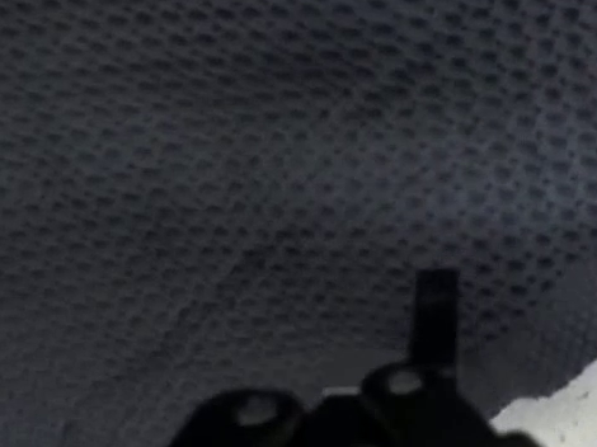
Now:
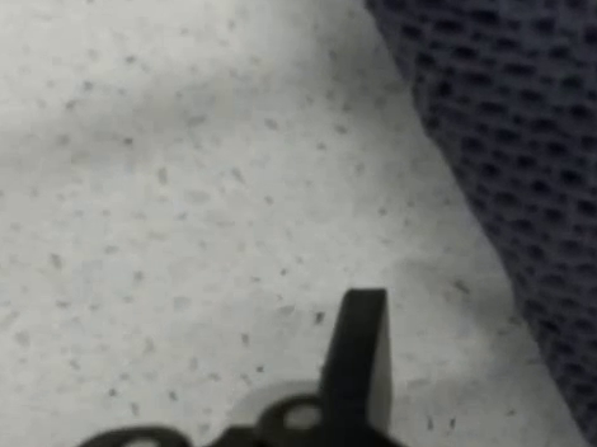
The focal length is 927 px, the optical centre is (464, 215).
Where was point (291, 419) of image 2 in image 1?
on the gripper
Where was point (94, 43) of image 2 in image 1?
out of view
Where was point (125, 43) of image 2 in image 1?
out of view
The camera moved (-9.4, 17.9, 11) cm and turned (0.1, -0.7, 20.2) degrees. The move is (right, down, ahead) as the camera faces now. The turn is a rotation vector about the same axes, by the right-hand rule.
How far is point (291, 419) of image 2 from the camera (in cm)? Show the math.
Match in image 1: it moves with the camera, so can't triangulate
Estimated depth ≈ 11.2 cm
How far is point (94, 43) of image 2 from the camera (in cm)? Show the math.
Match in image 1: out of view, so can't triangulate
Estimated depth ≈ 16.3 cm
